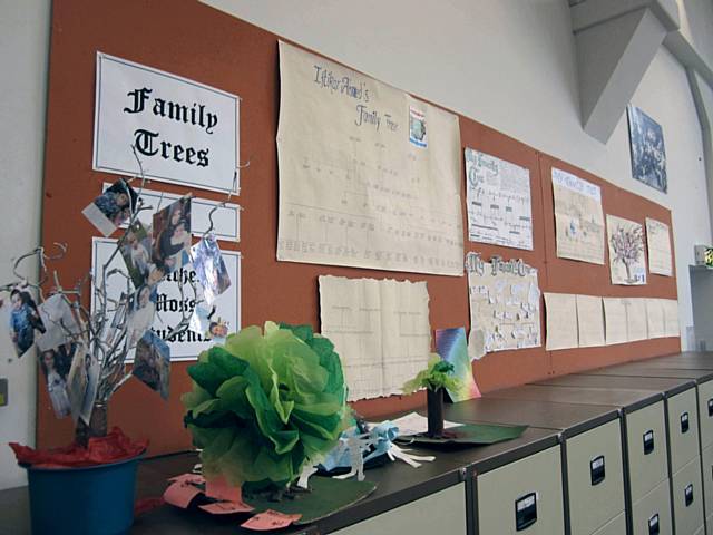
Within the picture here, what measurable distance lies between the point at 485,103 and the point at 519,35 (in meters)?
0.50

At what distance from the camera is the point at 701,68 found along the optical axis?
448 cm

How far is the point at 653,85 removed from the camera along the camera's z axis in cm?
388

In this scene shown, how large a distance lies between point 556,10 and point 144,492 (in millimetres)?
2800

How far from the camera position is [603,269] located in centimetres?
283

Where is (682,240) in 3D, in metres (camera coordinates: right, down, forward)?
(2.39, -0.20, 4.04)

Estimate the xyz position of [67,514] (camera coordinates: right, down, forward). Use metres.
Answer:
(-0.31, 0.26, 0.58)

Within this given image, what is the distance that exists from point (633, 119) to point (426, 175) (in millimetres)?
2424

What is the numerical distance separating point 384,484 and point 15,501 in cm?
53

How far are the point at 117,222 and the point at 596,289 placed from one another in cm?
255

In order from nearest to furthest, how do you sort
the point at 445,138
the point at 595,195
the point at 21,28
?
the point at 21,28 → the point at 445,138 → the point at 595,195

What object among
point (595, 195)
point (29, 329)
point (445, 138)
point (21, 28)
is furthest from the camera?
point (595, 195)

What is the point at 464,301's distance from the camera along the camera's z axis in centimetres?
184

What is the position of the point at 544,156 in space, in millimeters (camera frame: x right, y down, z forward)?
(822, -486, 2410)

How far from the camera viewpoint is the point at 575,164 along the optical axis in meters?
2.71

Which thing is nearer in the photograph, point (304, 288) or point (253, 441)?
point (253, 441)

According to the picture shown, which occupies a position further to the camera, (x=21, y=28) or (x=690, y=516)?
(x=690, y=516)

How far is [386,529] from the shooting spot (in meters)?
0.75

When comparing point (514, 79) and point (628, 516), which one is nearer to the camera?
point (628, 516)

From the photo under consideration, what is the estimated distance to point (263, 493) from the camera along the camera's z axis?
2.41 ft

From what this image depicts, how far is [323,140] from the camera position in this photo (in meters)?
1.40

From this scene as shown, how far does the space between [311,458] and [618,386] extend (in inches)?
62.1

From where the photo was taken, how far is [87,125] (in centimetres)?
96
